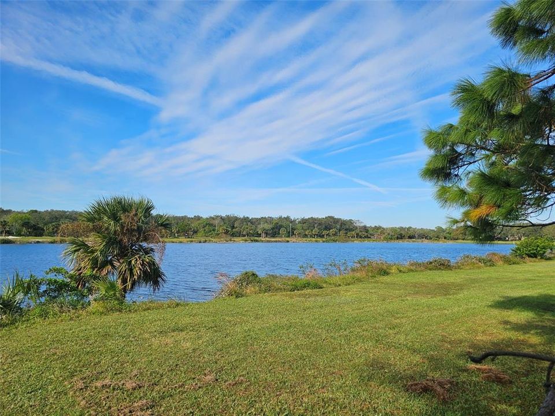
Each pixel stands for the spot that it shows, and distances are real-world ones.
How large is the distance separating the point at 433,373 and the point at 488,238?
1.95m

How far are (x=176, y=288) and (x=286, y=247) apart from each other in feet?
175

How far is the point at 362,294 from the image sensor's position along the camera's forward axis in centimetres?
1082

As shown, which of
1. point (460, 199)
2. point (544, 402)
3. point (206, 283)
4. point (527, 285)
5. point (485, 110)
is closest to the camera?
point (544, 402)

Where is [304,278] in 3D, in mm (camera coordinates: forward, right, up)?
(14836, 1154, -3016)

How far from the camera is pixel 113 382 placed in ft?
13.0

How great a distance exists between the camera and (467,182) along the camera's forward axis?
14.3 feet

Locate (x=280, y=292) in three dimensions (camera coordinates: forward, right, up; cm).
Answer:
(1146, 11, -281)

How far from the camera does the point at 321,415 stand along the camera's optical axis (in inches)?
131

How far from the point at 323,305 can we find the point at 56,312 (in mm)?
6153

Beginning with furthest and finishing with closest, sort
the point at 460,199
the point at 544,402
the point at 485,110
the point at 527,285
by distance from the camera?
the point at 527,285, the point at 460,199, the point at 485,110, the point at 544,402

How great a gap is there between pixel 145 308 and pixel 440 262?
1715 centimetres

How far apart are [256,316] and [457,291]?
297 inches

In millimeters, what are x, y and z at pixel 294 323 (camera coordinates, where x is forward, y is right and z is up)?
(7078, 349, -2362)

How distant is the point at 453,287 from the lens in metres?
12.5

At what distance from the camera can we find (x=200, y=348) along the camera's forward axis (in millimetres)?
5285

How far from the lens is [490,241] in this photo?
186 inches

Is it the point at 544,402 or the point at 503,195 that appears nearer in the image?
the point at 544,402

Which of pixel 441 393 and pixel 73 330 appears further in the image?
pixel 73 330

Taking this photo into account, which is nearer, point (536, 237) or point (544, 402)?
point (544, 402)

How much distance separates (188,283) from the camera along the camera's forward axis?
1736 cm

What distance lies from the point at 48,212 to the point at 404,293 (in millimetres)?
75840

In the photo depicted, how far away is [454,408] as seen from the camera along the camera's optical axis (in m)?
3.52
